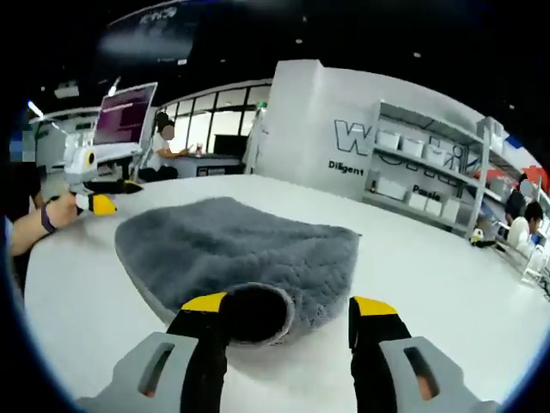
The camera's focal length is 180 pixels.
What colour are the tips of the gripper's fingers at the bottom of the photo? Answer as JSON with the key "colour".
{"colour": "yellow"}
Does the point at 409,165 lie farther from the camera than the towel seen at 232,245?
Yes
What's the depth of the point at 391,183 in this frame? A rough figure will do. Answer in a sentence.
The point at 391,183 sits 6 ft from the camera.
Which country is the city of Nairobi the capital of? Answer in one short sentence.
Nairobi is the capital of Kenya.
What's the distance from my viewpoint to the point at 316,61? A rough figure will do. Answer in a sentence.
Looking through the camera, the point at 316,61 is about 7 ft away.
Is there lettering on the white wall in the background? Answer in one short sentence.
Yes, there is lettering on the white wall.
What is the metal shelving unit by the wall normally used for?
It is normally used for storing and organising things.
